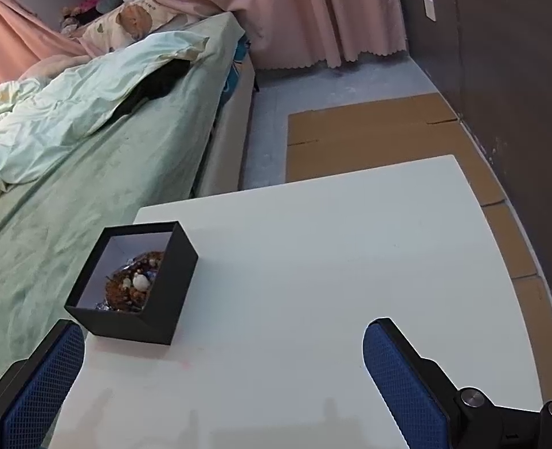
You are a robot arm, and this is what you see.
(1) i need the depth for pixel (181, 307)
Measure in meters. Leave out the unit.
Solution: 0.348
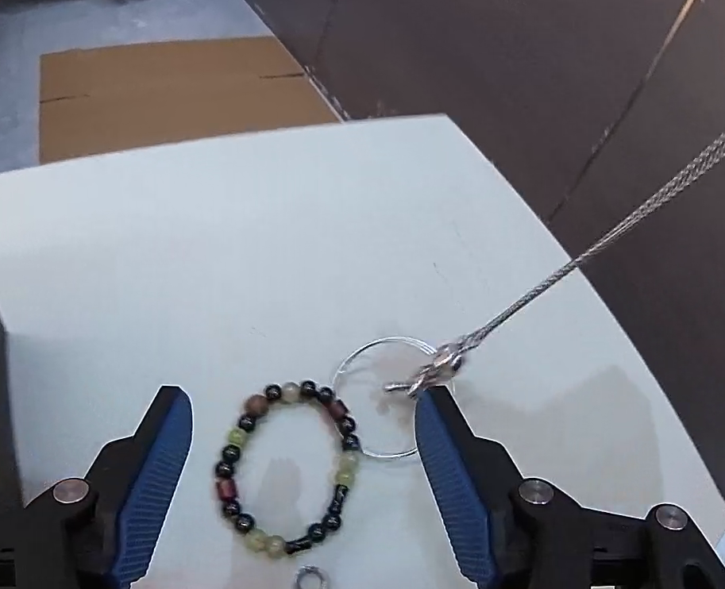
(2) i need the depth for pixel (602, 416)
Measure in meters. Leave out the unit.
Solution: 0.240
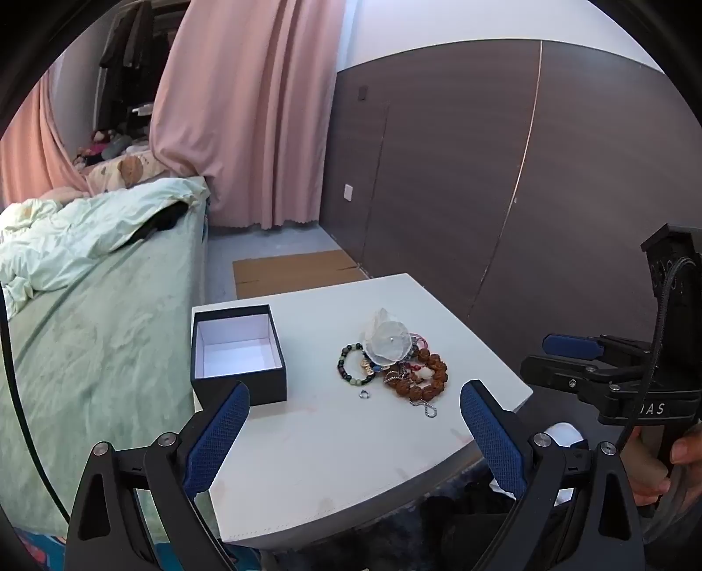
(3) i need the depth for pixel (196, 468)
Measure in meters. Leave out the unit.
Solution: 0.061
